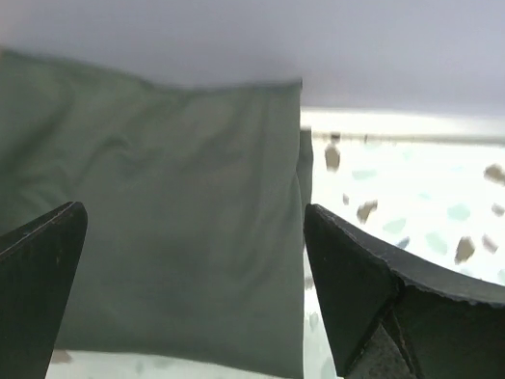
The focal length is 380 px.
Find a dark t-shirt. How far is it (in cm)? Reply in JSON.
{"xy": [150, 205], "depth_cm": 25.9}
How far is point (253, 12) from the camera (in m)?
0.22
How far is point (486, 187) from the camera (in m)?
0.29
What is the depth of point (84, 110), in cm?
28.1
